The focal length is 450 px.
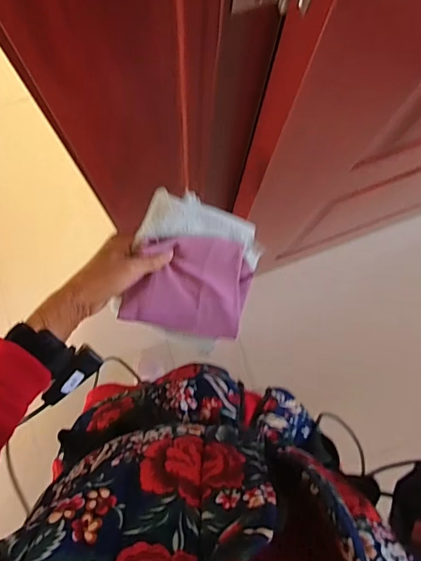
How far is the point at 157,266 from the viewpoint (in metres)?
0.493

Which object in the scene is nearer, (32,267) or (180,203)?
(180,203)

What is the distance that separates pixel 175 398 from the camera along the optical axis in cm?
46.9

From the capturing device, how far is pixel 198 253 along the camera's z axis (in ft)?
1.660

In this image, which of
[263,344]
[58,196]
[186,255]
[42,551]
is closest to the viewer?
[42,551]

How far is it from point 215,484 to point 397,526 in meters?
0.187

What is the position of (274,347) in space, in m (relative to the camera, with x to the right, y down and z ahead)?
(0.257, 0.274, 1.868)

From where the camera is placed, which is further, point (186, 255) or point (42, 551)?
point (186, 255)

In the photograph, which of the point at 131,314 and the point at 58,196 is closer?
the point at 131,314

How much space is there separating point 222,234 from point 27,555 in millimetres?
374

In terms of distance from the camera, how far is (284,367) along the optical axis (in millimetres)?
1871

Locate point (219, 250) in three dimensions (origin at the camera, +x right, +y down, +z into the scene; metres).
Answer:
(0.010, -0.035, 0.518)

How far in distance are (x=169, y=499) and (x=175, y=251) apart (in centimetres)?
28.3

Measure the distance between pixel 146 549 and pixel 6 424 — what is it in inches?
9.37

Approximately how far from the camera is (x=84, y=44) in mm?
305

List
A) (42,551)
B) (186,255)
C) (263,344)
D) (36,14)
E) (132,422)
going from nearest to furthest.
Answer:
(42,551) → (36,14) → (132,422) → (186,255) → (263,344)

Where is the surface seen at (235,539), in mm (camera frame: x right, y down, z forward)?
(12, 133, 235)

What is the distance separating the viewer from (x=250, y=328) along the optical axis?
1.850 meters

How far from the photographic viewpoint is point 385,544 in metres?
0.290

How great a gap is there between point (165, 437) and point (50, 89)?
0.288 meters

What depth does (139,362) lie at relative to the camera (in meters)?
1.378

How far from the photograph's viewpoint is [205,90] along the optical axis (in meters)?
0.400

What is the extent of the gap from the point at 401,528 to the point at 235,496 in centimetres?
17.7
